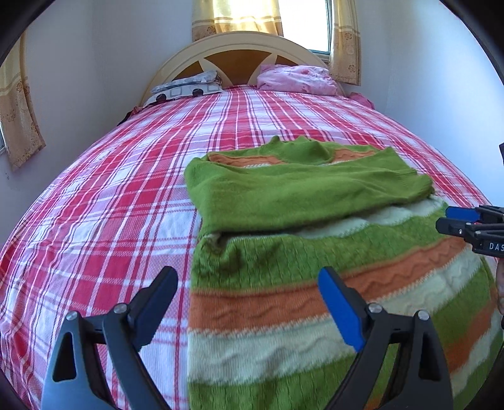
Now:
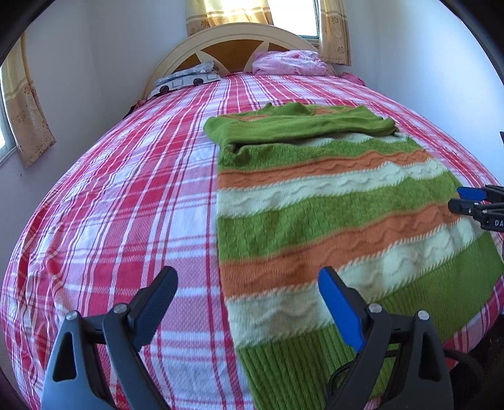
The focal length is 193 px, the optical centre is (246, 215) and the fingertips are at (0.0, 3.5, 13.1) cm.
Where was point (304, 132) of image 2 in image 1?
[329, 211]
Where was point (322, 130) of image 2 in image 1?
[354, 208]
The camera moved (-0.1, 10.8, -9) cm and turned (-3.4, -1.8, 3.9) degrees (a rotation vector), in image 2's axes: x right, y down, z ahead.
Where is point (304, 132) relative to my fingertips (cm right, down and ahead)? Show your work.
Match in image 1: (329, 211)
Lens distortion: too large to triangulate
Depth by eye ≈ 27.4 cm
Right of the camera ≈ 9.2 cm
Down from the camera ≈ -13.1 cm
From the fingertips = (right, down, depth) - fingertips = (9.2, -13.1, 27.4) - (0.0, 3.5, 13.1) = (9.2, -16.6, 14.3) cm
Is that point where the fingertips would close? no
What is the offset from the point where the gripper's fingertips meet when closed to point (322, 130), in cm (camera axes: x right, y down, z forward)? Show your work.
Match in image 1: (354, 208)
Lens distortion: too large to triangulate
Depth by eye ≈ 27.0 cm
Right of the camera ≈ 12.2 cm
Down from the camera ≈ -13.5 cm
From the fingertips = (right, down, depth) - fingertips = (12.2, -13.5, 27.0) - (0.0, 3.5, 13.1) = (12.2, -17.0, 13.9) cm
Is that point where the fingertips would close? no
